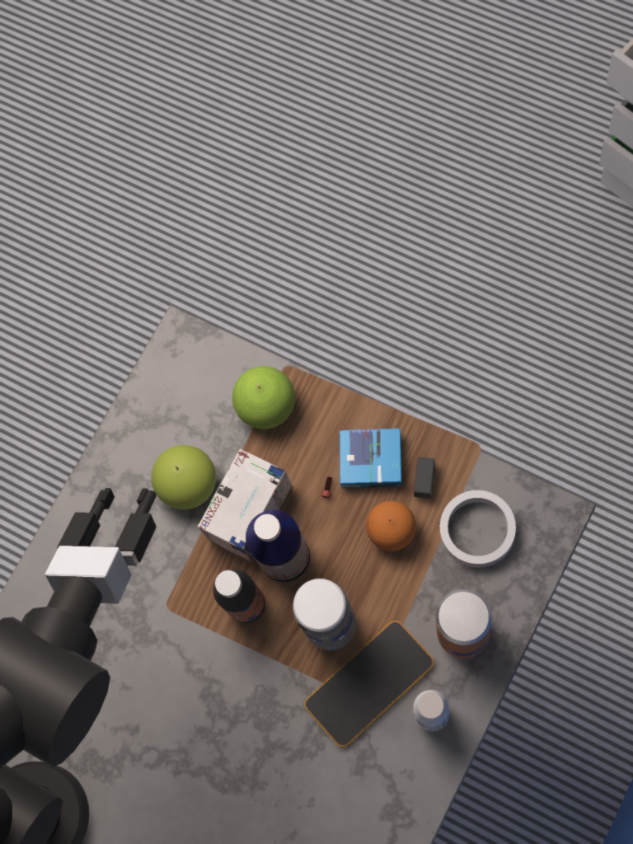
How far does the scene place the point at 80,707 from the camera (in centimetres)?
122.7

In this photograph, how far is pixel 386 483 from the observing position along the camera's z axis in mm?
1731

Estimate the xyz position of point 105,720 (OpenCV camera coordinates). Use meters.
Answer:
(-0.267, 0.379, 1.694)

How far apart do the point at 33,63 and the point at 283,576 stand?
5.845ft

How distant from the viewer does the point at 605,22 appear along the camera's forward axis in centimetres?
291.4

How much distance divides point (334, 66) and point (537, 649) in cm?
134.1

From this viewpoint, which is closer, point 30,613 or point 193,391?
point 30,613

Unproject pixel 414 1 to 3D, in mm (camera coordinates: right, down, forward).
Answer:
(220, -938, 2979)

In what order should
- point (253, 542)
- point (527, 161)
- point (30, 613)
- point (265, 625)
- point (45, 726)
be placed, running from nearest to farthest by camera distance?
point (45, 726) → point (30, 613) → point (253, 542) → point (265, 625) → point (527, 161)

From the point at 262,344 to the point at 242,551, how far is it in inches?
44.58

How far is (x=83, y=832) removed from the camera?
1639 mm

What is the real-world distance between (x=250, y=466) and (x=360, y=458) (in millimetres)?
149

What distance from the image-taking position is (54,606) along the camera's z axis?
1297mm

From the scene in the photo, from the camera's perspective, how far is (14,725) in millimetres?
1196

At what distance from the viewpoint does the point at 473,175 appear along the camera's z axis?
283.5 cm

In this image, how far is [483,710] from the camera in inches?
64.98

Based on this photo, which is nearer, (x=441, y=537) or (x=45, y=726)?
(x=45, y=726)
